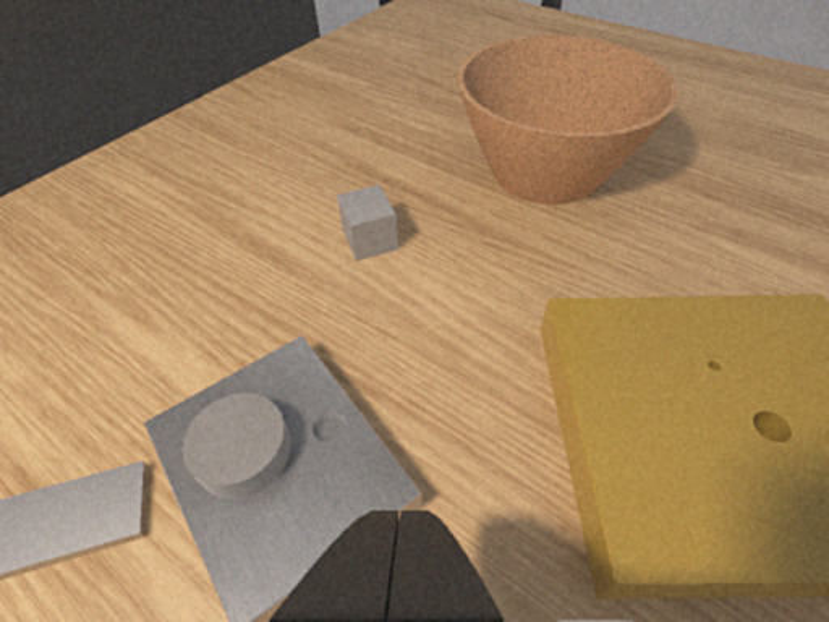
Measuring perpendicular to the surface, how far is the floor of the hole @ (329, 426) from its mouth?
~0.005m
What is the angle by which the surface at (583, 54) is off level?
~72°
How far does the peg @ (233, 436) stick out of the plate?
~0.013m
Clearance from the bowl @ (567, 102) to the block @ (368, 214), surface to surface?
~0.065m
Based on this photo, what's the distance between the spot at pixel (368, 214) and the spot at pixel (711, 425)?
~0.188m
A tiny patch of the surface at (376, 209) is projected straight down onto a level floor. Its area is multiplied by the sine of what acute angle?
~88°
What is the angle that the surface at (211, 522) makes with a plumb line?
~90°
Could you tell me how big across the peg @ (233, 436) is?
~0.037m
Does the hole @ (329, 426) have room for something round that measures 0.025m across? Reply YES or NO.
NO
